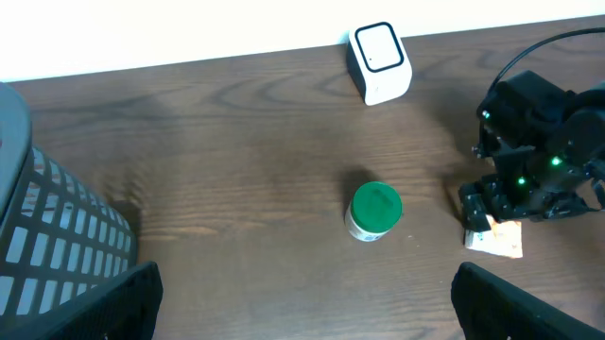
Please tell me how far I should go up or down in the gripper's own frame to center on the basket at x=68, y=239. Down: 11.4 centimeters
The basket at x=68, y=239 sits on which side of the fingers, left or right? Left
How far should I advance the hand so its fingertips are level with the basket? ~15.9 centimeters
